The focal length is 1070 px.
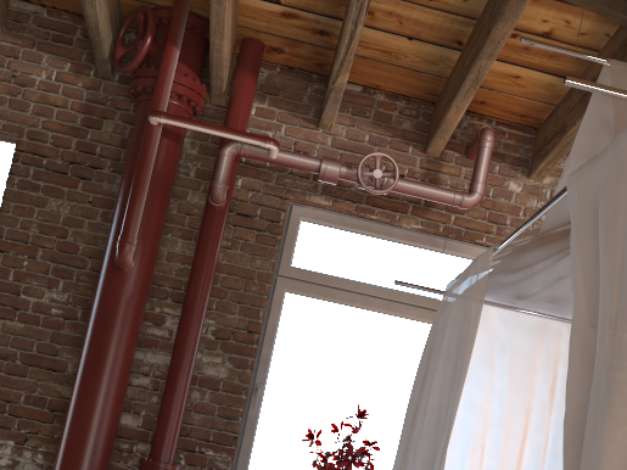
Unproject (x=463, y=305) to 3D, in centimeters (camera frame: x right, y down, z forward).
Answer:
(55, 25, 390)

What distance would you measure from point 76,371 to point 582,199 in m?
3.23

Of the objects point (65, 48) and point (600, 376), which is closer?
point (600, 376)

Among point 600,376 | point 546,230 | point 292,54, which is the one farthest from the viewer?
point 292,54

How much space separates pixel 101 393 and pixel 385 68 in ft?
7.15

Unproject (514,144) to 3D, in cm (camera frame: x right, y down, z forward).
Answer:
(110, -49, 595)

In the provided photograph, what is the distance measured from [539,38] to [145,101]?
1.94 m

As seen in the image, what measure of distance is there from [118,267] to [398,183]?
143 centimetres

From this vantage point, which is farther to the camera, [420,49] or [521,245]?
[420,49]

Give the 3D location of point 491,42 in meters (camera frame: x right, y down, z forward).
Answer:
(0.74, -0.80, 4.62)

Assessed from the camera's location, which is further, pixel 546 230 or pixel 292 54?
pixel 292 54

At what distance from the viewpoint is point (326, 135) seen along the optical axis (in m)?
5.87

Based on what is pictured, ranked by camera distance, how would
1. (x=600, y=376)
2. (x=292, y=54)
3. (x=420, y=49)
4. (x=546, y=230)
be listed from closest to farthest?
1. (x=600, y=376)
2. (x=546, y=230)
3. (x=420, y=49)
4. (x=292, y=54)

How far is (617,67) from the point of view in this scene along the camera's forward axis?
3.30 m

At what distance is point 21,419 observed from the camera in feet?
17.7

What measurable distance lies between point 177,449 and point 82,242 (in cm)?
116

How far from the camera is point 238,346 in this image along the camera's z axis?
219 inches

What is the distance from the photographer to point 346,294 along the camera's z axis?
5751 mm

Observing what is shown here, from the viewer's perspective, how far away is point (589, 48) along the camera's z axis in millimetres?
5039

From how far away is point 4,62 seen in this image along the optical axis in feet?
19.0

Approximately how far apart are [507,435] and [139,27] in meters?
2.77

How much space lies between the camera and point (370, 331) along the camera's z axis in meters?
5.74

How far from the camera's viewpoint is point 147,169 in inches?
207
